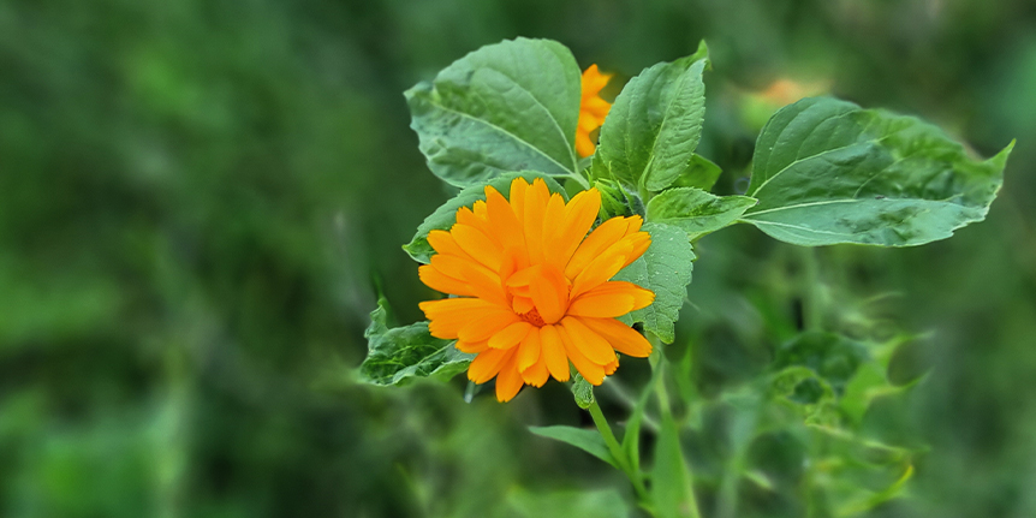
distance from camera to the green leaf at [865, 177]? (Unit: cm) No need to be exact. Answer in a sentence. Answer: From the look of it, the green leaf at [865, 177] is 25 cm from the camera.
Where along the depth axis is the green stem at [618, 452], counting from the camera? (Unit: cm) No need to be exact. Answer in a sentence. Answer: The camera sees the green stem at [618, 452] at a depth of 27 cm.
